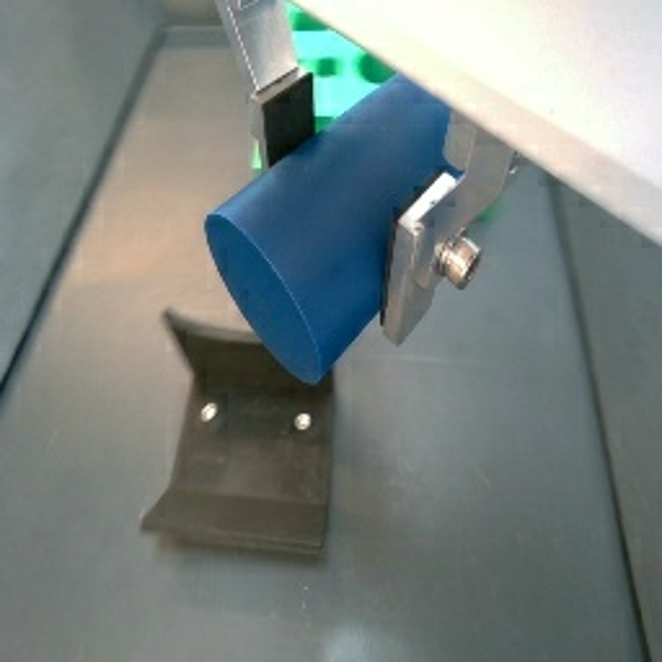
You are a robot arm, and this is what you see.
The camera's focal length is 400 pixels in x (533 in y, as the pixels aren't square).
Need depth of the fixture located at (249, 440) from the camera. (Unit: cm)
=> 31
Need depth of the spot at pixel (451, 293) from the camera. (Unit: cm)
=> 37
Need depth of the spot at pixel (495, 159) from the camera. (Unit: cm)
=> 9
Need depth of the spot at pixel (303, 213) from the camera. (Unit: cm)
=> 12
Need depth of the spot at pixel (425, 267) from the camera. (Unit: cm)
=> 11
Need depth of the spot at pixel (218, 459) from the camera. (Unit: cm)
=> 31
